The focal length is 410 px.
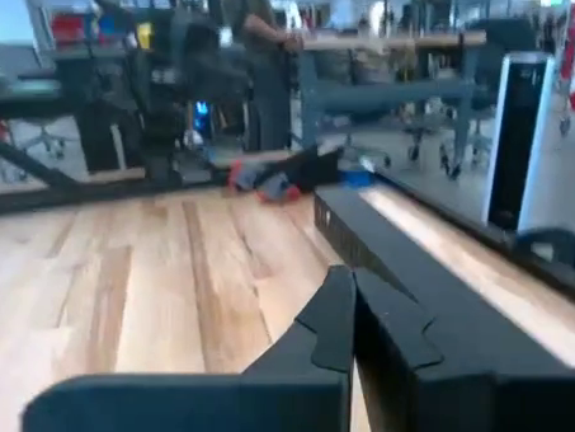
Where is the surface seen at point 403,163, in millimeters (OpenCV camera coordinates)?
(876, -398, 3060)

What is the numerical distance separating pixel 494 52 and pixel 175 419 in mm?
3067

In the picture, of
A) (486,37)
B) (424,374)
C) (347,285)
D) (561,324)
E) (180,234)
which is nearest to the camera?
(424,374)

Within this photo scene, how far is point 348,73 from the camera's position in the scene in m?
2.656

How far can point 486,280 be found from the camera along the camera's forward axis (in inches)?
16.01

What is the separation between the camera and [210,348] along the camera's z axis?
13.29 inches

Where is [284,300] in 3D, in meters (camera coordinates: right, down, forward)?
(-0.002, 0.081, 0.396)

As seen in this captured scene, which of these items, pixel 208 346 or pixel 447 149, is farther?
pixel 447 149

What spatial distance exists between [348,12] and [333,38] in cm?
32.1

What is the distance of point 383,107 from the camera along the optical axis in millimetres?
2750

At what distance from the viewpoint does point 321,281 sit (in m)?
0.425

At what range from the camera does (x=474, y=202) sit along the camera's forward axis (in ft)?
7.748

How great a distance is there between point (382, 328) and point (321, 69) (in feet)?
8.996

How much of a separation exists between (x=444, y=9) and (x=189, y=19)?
104.07 inches

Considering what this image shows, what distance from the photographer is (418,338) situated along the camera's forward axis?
6.6cm

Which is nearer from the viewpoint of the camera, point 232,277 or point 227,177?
point 232,277

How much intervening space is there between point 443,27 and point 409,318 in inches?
122.67

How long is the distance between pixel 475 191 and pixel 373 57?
1079 mm

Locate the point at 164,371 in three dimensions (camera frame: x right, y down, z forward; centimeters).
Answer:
(-9.1, 11.6, 31.3)

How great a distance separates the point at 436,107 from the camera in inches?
112.16

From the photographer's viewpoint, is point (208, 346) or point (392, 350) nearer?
point (392, 350)

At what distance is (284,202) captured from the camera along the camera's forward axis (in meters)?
0.661

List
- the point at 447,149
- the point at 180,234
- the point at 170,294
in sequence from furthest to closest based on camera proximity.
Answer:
the point at 447,149, the point at 180,234, the point at 170,294
